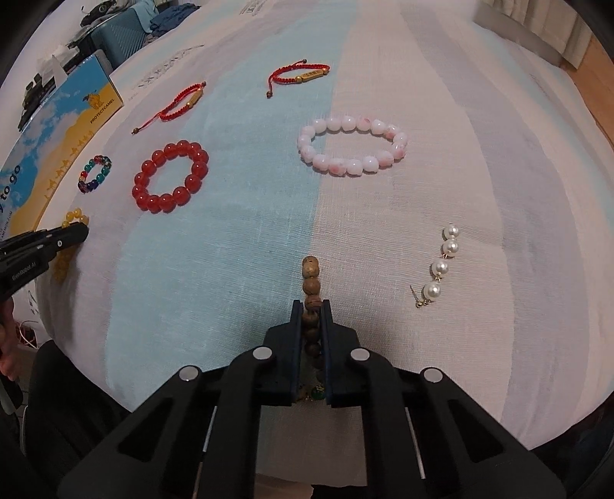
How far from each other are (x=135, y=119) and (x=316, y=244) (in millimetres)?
302

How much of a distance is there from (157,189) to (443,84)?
0.361 m

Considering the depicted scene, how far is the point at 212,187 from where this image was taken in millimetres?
161

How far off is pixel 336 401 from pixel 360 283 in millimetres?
76

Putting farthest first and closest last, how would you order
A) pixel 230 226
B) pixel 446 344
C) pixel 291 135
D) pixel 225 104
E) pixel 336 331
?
1. pixel 225 104
2. pixel 291 135
3. pixel 230 226
4. pixel 446 344
5. pixel 336 331

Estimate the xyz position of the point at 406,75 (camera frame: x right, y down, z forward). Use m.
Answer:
(0.124, -0.232, 0.232)

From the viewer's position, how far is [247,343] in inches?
4.78

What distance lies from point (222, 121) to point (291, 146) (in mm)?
83

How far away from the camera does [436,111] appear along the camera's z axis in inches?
7.61

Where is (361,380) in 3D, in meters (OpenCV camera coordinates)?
(0.016, 0.043, 0.069)

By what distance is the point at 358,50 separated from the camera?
274 mm

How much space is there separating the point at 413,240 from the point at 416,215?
0.019 meters

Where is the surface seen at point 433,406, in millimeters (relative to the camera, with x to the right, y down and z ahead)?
(35, 46, 52)

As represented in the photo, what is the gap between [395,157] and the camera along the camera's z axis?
0.514 ft

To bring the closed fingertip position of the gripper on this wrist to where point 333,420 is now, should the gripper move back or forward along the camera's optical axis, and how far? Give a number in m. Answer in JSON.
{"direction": "back", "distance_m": 0.025}

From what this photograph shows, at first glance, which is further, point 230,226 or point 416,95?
point 416,95

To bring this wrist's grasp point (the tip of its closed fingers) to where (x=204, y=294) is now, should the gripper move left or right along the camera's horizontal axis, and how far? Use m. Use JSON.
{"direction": "left", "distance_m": 0.068}

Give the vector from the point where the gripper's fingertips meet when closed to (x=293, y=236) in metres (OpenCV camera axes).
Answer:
(-0.013, -0.045, 0.015)

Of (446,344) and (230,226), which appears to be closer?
(446,344)

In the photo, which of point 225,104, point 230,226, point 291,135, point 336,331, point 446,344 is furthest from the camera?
point 225,104

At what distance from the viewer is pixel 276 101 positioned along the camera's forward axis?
19.6 cm

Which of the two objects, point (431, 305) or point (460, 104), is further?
point (460, 104)

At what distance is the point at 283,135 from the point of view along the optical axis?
0.176m

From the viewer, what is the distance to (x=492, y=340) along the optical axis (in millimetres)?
114

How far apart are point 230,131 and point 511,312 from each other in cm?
26.8

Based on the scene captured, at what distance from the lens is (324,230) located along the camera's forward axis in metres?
0.145

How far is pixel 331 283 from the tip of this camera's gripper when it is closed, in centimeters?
2.0
